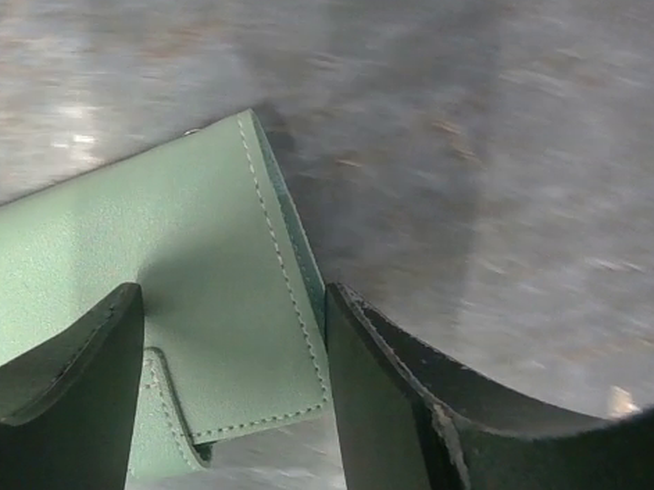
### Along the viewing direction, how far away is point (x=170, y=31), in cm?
14.2 cm

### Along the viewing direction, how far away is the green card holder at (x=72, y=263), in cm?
14.6 cm

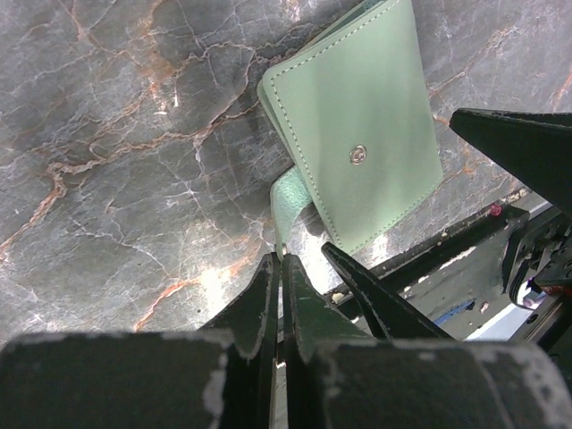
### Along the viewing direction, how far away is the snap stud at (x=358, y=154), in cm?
17.1 cm

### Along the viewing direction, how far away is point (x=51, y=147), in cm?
12.0 cm

